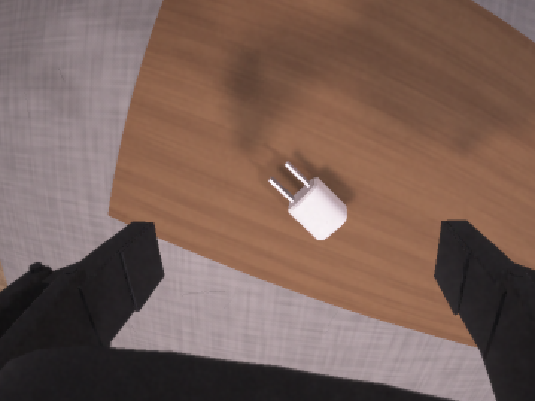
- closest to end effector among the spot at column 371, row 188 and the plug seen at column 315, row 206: plug seen at column 315, row 206
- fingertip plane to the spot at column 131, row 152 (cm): 8.7
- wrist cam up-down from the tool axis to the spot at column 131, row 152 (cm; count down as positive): -2.2
